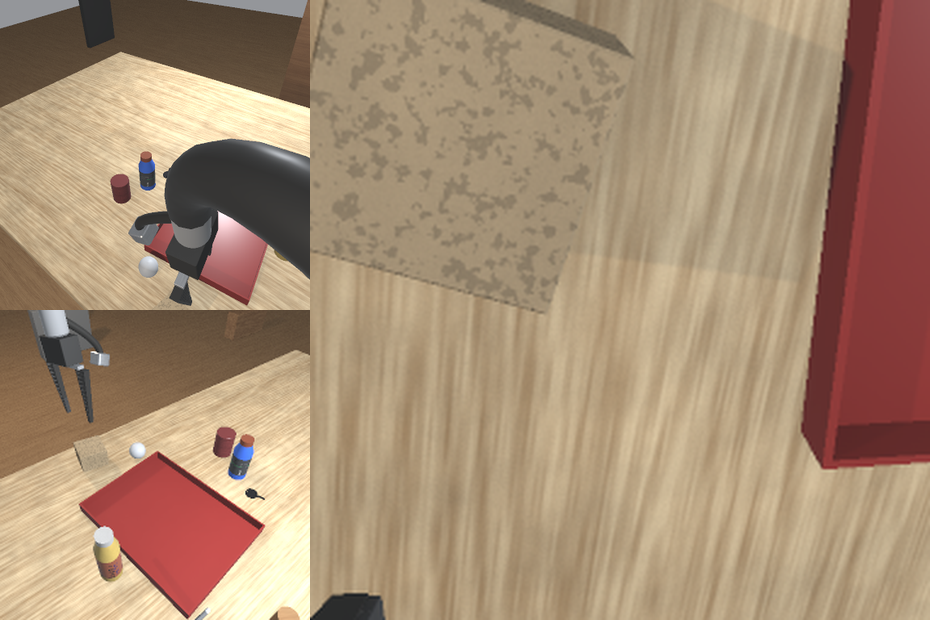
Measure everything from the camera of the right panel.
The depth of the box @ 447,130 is 19.6 cm.
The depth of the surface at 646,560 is 31.6 cm.
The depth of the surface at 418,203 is 20.3 cm.
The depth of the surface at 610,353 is 28.0 cm.
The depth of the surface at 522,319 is 27.1 cm.
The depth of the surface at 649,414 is 29.0 cm.
